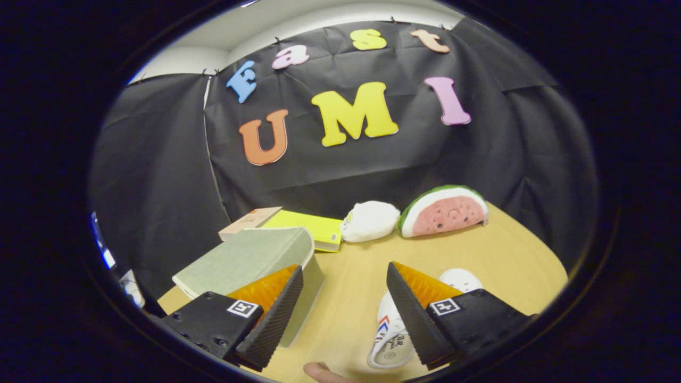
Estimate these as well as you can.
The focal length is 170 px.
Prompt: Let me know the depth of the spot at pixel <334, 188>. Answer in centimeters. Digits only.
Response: 79

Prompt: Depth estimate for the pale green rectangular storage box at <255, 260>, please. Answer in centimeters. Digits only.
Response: 24

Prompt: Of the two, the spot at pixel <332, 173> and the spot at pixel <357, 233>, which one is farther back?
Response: spot at pixel <332, 173>

